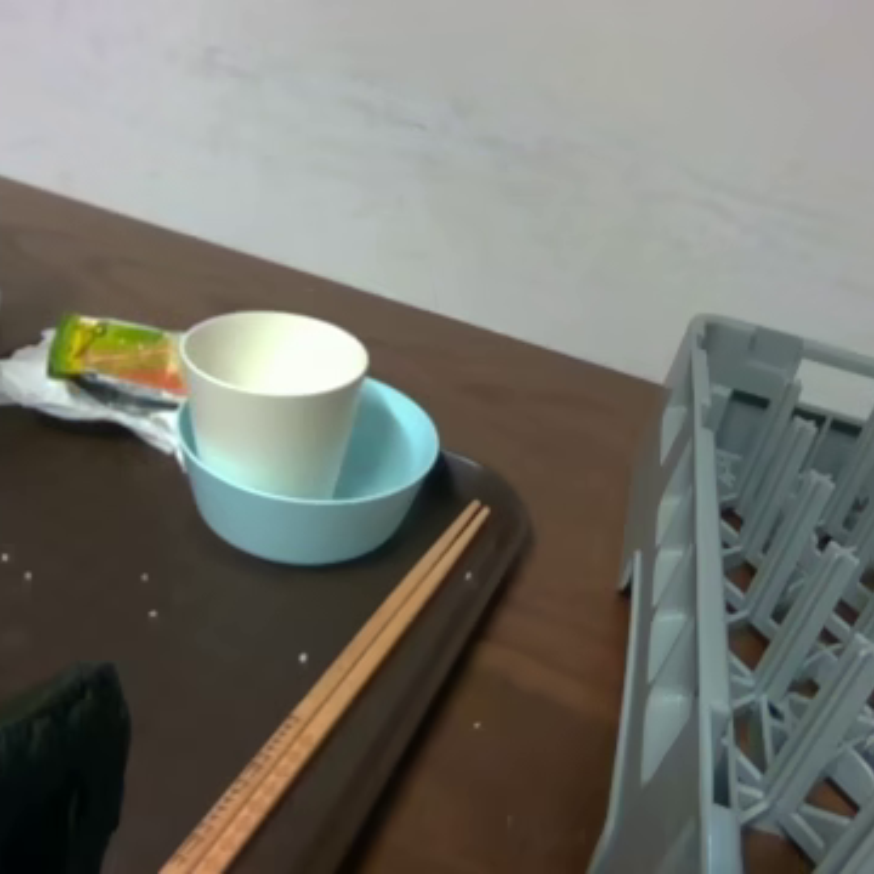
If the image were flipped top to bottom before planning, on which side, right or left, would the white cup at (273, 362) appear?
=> left
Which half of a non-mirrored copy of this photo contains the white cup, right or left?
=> left
